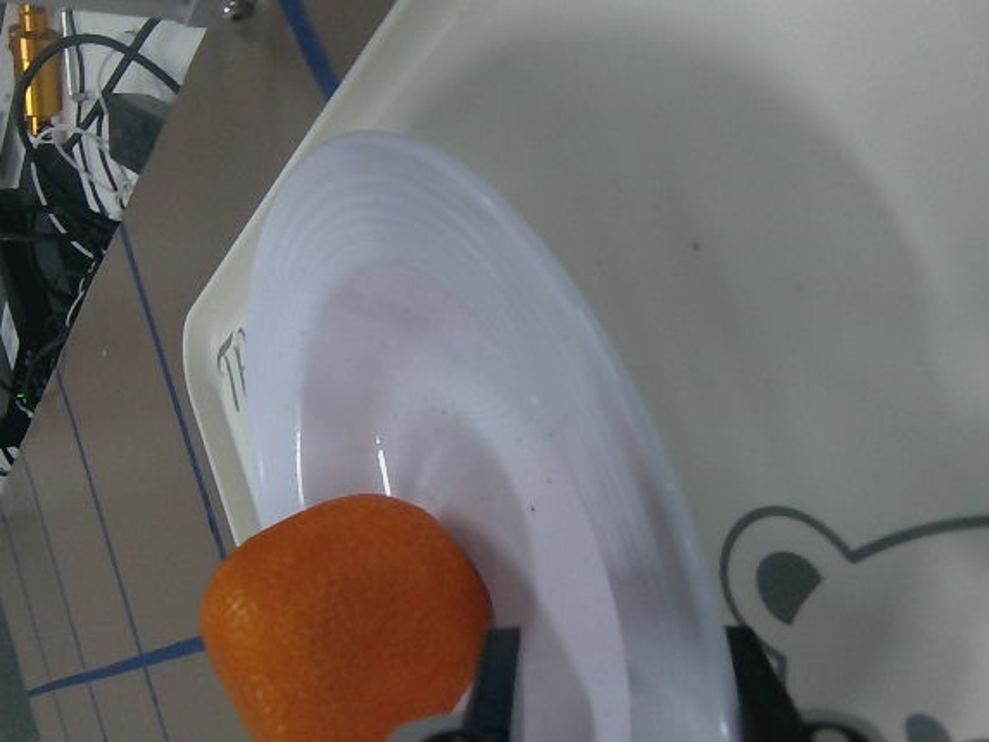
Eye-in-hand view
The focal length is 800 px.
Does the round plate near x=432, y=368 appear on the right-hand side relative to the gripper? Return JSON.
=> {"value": false}
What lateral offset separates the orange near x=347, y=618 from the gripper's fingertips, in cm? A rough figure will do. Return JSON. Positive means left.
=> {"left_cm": 6}
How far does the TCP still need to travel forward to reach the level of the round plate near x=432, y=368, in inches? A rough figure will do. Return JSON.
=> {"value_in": 2}
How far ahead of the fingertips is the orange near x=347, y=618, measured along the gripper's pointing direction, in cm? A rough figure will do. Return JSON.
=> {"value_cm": 3}
